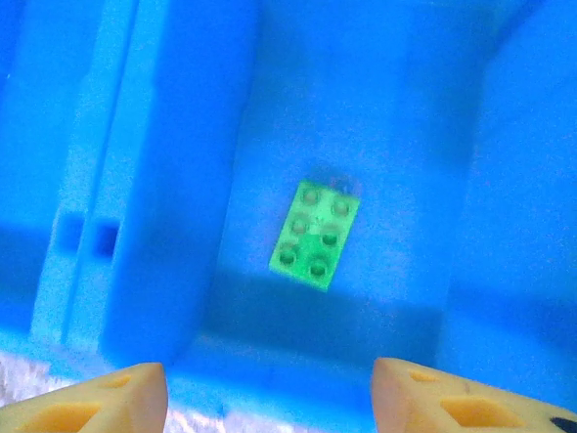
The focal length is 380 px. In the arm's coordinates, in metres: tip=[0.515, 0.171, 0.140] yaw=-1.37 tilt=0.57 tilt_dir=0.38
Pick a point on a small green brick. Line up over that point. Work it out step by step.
Small green brick: pixel (313, 235)
Going straight down, the gripper lands at: (292, 324)
Offset right in the picture: about 0.012 m
Offset up in the picture: about 0.045 m
Picture right, in the arm's axes = (cos(yaw), sin(yaw)) = (cos(-1.37), sin(-1.37)) = (0.199, -0.980)
Picture up, in the arm's axes = (-sin(yaw), cos(yaw)) = (0.980, 0.199)
Move = offset right * picture right + offset up * picture up = 0.012 * (0.199, -0.980) + 0.045 * (0.980, 0.199) = (0.046, -0.003) m
Goal = tip + move = (0.515, 0.171) + (0.046, -0.003) = (0.561, 0.168) m
Length of the move = sqrt(0.046^2 + (-0.003)^2) = 0.046 m
Lined up already (within 0.02 m)? 0.046 >= 0.02, so no
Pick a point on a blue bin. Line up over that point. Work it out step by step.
Blue bin: pixel (147, 195)
Going straight down, the gripper lands at: (292, 324)
Offset right in the picture: about -0.039 m
Offset up in the picture: about 0.051 m
Picture right, in the arm's axes = (cos(yaw), sin(yaw)) = (cos(-1.37), sin(-1.37)) = (0.199, -0.980)
Picture up, in the arm's axes = (-sin(yaw), cos(yaw)) = (0.980, 0.199)
Move = offset right * picture right + offset up * picture up = -0.039 * (0.199, -0.980) + 0.051 * (0.980, 0.199) = (0.042, 0.048) m
Goal = tip + move = (0.515, 0.171) + (0.042, 0.048) = (0.557, 0.219) m
Length of the move = sqrt(0.042^2 + 0.048^2) = 0.064 m
Lined up already (within 0.02 m)? 0.064 >= 0.02, so no
